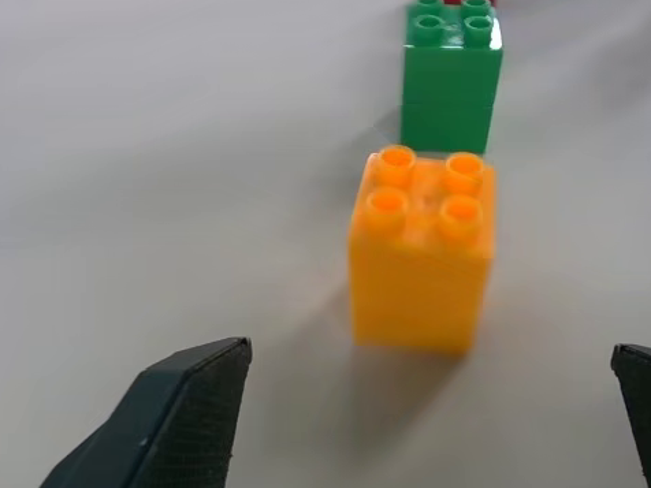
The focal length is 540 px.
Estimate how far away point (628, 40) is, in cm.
24.3
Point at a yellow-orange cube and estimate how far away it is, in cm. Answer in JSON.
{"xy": [424, 213], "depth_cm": 12.3}
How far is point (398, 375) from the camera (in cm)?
13.6
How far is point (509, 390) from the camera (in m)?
0.131
